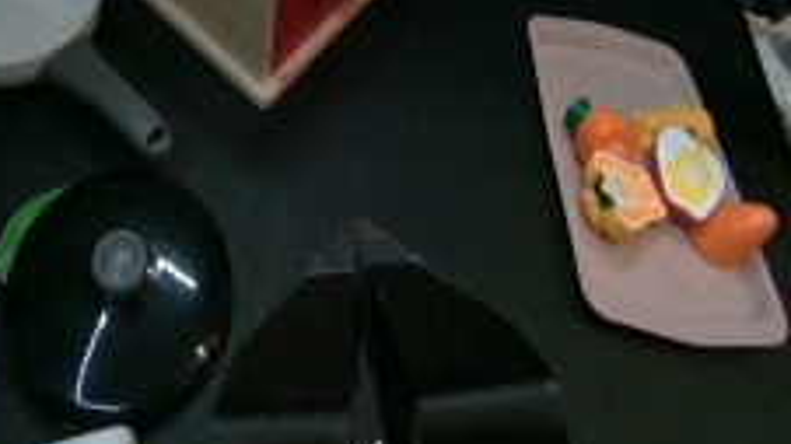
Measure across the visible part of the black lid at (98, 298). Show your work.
True size ~ 11.4 cm
Edges: (8, 298), (229, 298)
Apparent size = 229 - 8 = 221 px
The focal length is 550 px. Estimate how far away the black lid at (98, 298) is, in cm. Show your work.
Depth = focal length * true size / apparent size = 550 * 11.4 / 221 = 28.4 cm
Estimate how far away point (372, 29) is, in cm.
46.5
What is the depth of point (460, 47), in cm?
47.5
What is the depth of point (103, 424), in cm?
27.5
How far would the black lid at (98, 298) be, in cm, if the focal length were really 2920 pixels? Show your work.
Depth = focal length * true size / apparent size = 2920 * 11.4 / 221 = 150.6 cm
